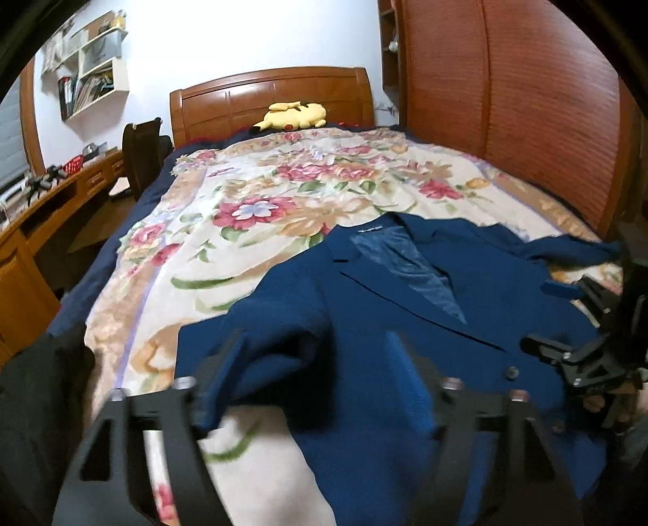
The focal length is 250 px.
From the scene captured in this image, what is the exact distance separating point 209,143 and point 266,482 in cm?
153.1

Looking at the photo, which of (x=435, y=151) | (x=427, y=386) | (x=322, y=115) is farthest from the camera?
(x=322, y=115)

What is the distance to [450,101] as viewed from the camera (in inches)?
36.67

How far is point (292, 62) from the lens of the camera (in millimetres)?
1251

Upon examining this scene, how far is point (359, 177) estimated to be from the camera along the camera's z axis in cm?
70.0

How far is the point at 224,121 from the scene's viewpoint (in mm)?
1319

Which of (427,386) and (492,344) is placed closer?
(427,386)

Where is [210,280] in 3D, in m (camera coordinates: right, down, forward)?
(-0.171, 0.013, 0.377)

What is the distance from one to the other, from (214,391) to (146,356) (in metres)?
0.283

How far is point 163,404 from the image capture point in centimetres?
6.1

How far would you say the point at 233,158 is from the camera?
1055 millimetres

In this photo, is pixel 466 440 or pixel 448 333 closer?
pixel 466 440

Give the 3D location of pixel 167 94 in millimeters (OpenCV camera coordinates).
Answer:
(-1008, -1201, 1136)

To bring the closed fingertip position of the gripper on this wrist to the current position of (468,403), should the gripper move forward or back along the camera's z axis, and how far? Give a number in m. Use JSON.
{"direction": "back", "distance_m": 0.067}

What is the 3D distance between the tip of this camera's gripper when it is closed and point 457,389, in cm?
7.8

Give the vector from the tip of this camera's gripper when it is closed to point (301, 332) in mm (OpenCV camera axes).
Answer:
(-13, 17, 79)

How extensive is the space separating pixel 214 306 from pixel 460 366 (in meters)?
0.324

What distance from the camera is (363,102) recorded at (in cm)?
148.6

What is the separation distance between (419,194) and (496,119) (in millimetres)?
686

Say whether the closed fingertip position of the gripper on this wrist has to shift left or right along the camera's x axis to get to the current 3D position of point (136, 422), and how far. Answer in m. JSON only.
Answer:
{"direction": "left", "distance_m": 0.061}

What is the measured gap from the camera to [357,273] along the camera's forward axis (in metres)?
0.361

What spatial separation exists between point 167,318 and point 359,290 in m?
0.282

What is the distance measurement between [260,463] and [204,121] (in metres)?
1.737

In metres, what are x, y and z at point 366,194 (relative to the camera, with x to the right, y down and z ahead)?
(0.124, -0.197, 0.602)

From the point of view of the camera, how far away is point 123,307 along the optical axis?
0.336 metres

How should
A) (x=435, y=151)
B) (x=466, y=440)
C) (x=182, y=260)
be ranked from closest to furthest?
(x=466, y=440) < (x=182, y=260) < (x=435, y=151)

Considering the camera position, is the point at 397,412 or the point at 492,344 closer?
the point at 397,412
